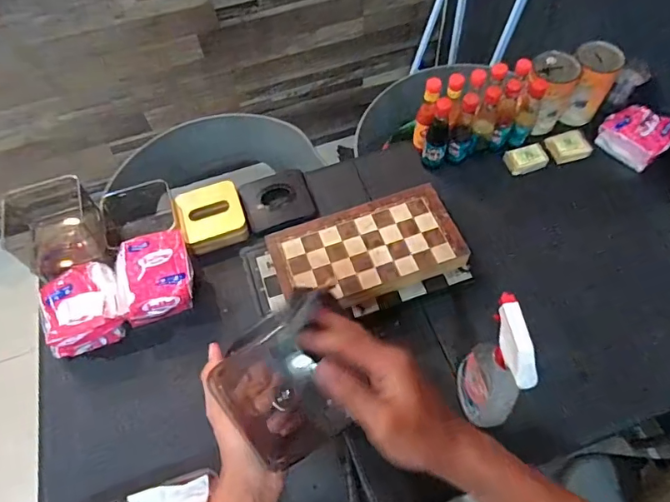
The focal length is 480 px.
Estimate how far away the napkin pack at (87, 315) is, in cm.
75.0
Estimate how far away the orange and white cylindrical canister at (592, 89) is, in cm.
90.9
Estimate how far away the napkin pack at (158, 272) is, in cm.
76.2
